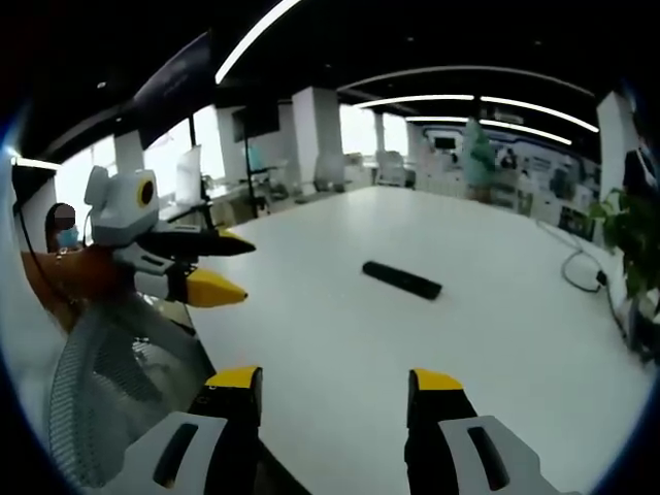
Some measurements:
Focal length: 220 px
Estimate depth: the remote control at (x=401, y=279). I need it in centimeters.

Roughly 35.4 centimeters.

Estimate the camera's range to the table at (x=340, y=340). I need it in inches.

The table at (x=340, y=340) sits about 10.4 inches away.

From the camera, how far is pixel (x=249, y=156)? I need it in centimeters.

171.9 centimeters from the camera.

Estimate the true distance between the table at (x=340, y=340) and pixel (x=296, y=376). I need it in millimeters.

Straight line: 74 millimeters.

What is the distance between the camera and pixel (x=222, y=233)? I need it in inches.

Approximately 8.7 inches.

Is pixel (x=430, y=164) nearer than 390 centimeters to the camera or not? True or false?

true

